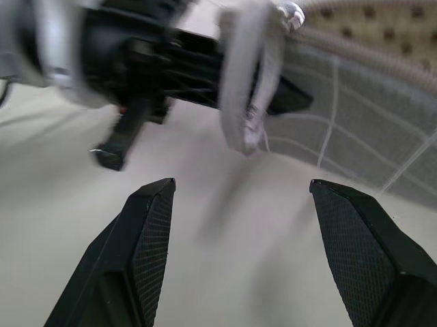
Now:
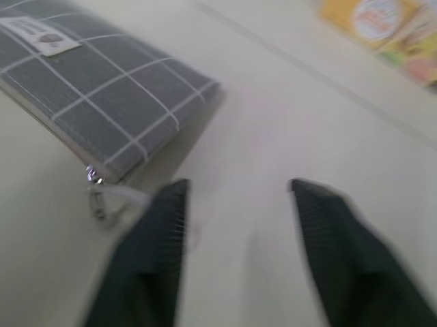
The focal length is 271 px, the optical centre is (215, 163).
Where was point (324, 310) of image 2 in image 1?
on the gripper
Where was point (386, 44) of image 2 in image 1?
out of view
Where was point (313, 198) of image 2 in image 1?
on the gripper
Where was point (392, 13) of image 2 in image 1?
out of view
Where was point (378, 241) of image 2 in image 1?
on the gripper
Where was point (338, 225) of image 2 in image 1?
on the gripper
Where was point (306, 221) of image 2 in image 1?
on the gripper
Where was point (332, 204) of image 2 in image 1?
on the gripper
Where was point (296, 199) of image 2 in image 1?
on the gripper
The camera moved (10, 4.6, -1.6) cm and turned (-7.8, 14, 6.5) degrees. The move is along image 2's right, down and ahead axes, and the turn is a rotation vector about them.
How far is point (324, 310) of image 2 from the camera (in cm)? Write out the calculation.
In image 1: it moves with the camera, so can't triangulate
Estimated depth ≈ 7.4 cm
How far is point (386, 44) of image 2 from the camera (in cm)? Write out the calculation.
In image 1: out of view, so can't triangulate
Estimated depth ≈ 32.2 cm
